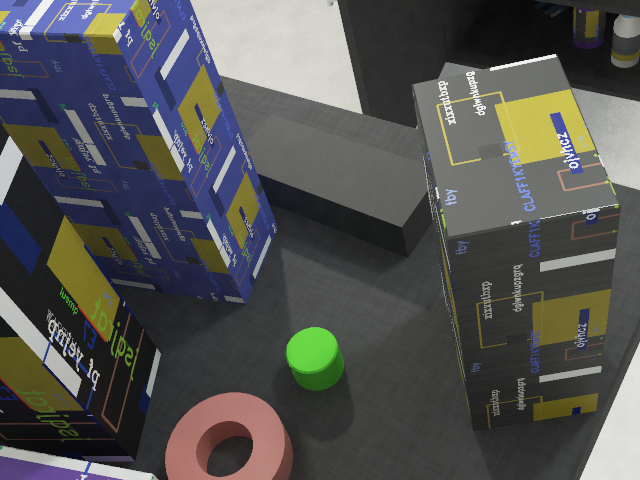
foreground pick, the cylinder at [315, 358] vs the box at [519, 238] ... The box.
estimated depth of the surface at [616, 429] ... 110.3 cm.
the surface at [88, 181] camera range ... 45.9 cm.
